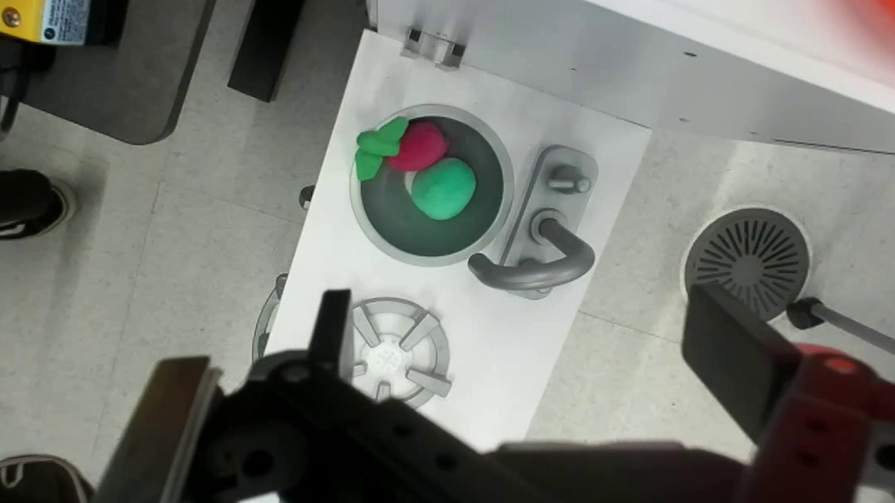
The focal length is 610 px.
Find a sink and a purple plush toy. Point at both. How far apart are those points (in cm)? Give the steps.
Sink: at (413, 237), depth ~ 62.2 cm
Purple plush toy: at (420, 147), depth ~ 58.5 cm
Offset across the image ~ 8.6 cm
Depth offset = 62.2 - 58.5 = 3.7 cm
Straight-line distance = sqrt(offset across the image**2 + depth offset**2) = sqrt(8.6**2 + 3.7**2) = 9.4 cm
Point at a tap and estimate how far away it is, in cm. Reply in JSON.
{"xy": [540, 276], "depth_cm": 46.6}
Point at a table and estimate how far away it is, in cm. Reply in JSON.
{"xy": [495, 344], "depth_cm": 65.0}
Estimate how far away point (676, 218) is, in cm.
104.2
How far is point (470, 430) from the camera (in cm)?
67.5
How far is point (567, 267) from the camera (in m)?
0.469
